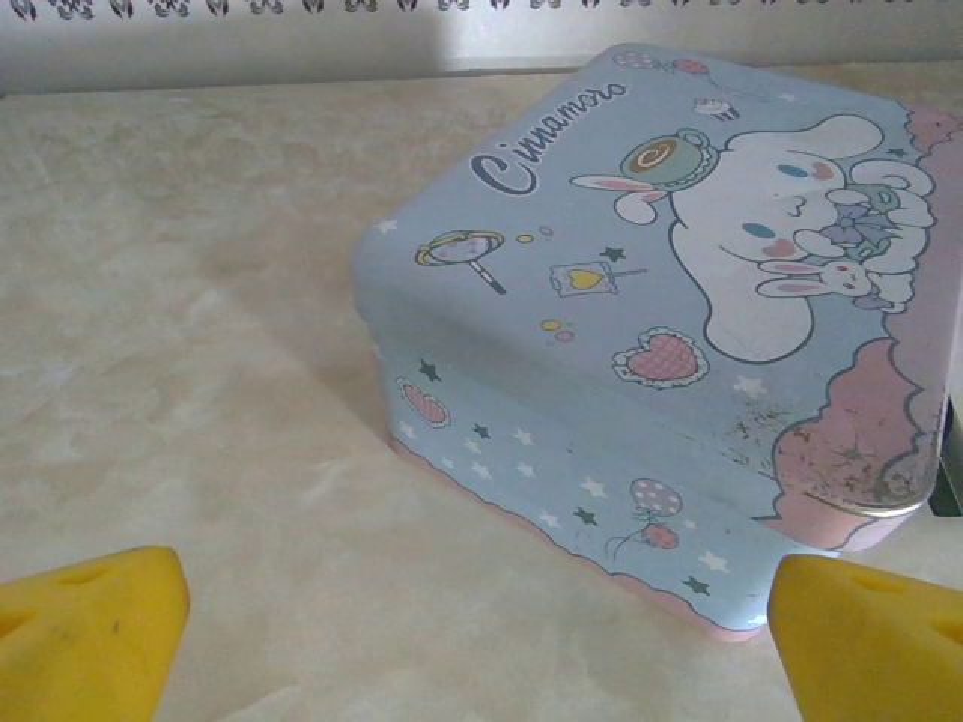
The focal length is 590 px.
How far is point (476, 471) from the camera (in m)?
0.17
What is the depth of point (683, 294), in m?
0.13
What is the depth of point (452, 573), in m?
0.17
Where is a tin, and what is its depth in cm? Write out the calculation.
Pixel: (664, 331)
Opposite edges: (353, 262), (943, 400)
Apparent size = sqrt((943 - 353)^2 + (400 - 262)^2) = 606 px
Actual size: about 12.9 cm
Distance from the camera = focal length * actual size / apparent size = 590 * 12.9 / 606 = 12.6 cm
